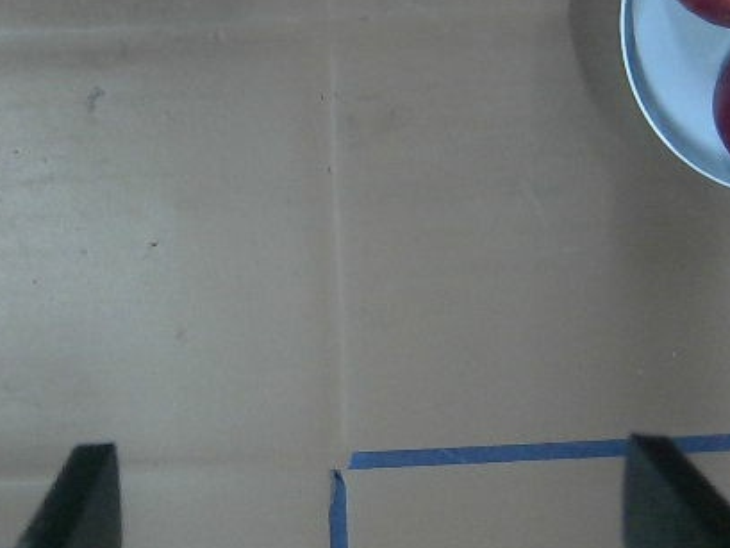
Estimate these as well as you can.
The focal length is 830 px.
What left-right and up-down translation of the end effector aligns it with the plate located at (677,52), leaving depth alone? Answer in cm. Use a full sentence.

Lining up the fingers on the plate located at (677,52) means moving them 17.0cm right and 8.6cm up.

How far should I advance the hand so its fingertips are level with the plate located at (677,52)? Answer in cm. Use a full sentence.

The approach-axis offset between the TCP and the plate located at (677,52) is 26.3cm.

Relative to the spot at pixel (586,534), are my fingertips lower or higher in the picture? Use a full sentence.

The fingertips are higher in the picture.

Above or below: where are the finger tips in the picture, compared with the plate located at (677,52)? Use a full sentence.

In the picture, the finger tips are below the plate located at (677,52).

